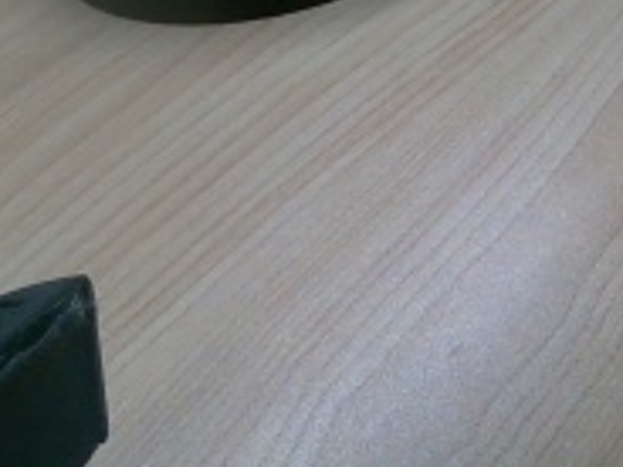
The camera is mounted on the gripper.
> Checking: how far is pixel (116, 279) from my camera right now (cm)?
17 centimetres
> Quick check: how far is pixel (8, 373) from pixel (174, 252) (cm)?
10 centimetres
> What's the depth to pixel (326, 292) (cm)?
15 centimetres
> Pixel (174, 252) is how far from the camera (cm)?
17 centimetres
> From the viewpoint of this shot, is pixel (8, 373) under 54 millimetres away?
no
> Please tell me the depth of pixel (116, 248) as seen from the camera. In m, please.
0.17 metres
